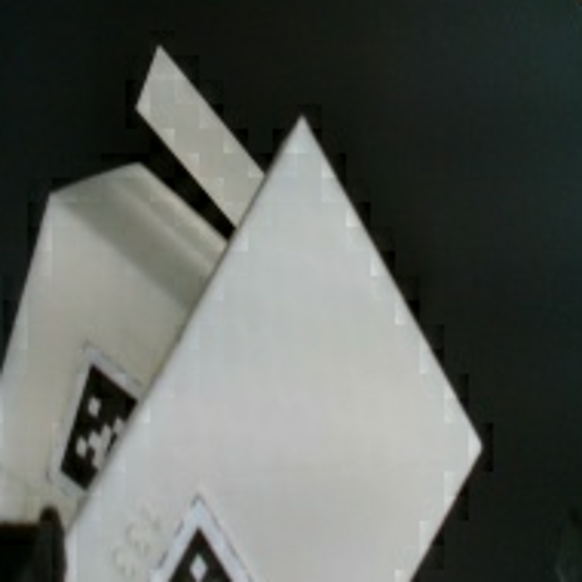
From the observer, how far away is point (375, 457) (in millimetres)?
106

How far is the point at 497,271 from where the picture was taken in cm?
29.0

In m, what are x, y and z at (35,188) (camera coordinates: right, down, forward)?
(-0.134, -0.030, 0.250)

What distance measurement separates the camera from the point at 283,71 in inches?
10.31

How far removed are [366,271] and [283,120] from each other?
16.9 centimetres

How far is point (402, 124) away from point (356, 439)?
189 mm

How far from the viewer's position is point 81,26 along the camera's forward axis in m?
0.246

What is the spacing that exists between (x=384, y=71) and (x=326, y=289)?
185 mm

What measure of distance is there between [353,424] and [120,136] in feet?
0.627

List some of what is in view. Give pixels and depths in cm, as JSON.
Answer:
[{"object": "panel", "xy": [313, 387], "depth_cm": 10.3}]

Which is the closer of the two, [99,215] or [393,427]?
[393,427]

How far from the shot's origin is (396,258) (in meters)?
0.280

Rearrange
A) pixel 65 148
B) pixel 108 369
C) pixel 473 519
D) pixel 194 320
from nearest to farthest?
pixel 194 320
pixel 108 369
pixel 65 148
pixel 473 519

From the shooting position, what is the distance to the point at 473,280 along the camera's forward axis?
0.288 m

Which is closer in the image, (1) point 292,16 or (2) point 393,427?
(2) point 393,427

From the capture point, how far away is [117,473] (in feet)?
0.320

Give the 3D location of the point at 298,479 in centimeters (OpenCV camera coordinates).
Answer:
(0.2, 2.3, 10.4)

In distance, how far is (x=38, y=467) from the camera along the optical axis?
13.2cm
